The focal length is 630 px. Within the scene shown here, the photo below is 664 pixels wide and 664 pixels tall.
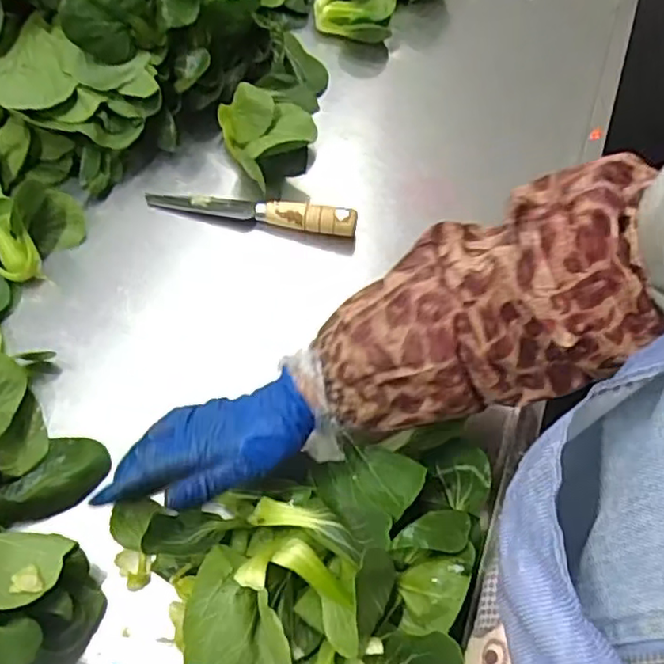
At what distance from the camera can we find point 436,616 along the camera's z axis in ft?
1.272

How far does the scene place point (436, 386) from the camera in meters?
0.401

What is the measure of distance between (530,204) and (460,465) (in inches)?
7.78

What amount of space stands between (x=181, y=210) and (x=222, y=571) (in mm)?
353

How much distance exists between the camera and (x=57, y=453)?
470 millimetres

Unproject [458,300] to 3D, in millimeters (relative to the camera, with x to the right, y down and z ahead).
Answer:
(77, -19, 387)

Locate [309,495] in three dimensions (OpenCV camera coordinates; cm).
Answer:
(-1.6, 11.5, 43.9)

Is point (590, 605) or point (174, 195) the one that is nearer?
point (590, 605)

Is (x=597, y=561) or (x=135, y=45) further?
(x=135, y=45)

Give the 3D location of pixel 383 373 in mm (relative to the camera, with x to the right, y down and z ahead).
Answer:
(32, 27, 394)

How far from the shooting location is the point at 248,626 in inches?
14.35

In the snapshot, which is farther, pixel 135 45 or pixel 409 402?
pixel 135 45

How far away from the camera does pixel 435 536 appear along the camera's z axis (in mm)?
405

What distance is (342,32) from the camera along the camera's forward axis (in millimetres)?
747

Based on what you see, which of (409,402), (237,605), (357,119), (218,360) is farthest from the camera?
(357,119)

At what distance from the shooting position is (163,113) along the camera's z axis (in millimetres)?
596

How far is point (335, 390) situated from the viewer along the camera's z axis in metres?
0.408

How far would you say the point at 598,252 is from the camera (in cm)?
34.9

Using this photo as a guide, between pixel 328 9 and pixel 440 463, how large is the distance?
1.777 feet

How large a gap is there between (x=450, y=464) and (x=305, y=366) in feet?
0.481

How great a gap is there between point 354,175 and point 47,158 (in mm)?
290

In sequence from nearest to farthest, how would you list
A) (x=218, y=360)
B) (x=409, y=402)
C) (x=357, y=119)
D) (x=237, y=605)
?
1. (x=237, y=605)
2. (x=409, y=402)
3. (x=218, y=360)
4. (x=357, y=119)

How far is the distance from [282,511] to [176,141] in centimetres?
37.9
